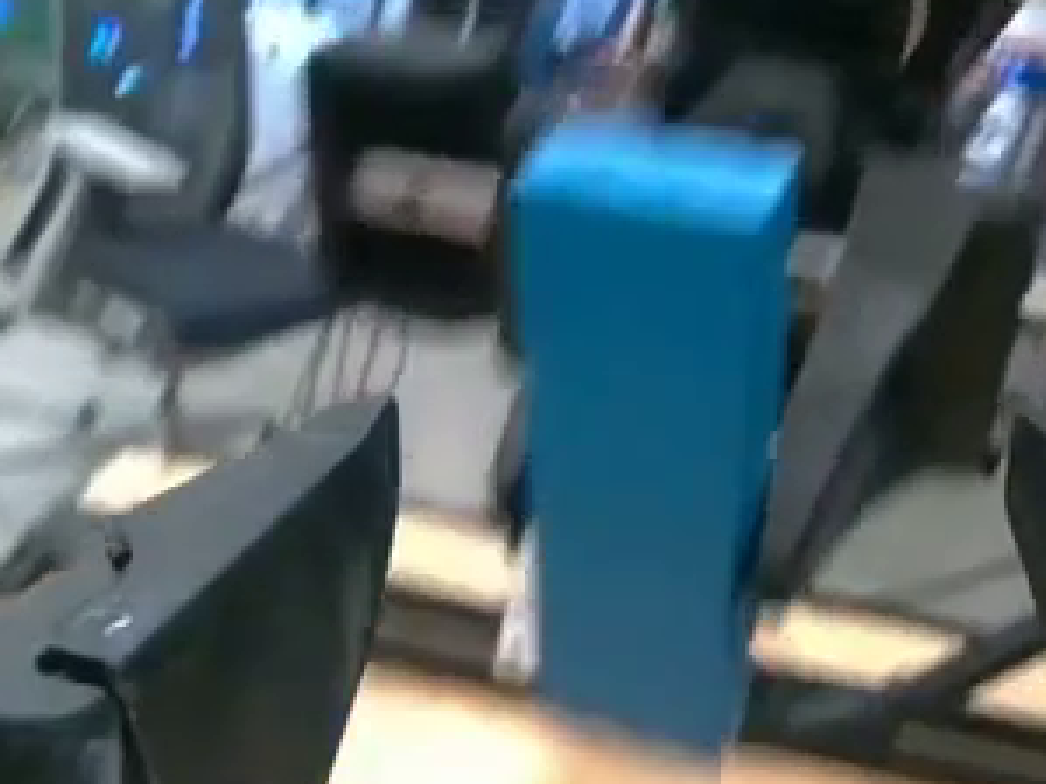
A gripper closing on the blue block needs an opening of about 29 mm.
Judging by eye, the blue block is 123 mm from the camera.
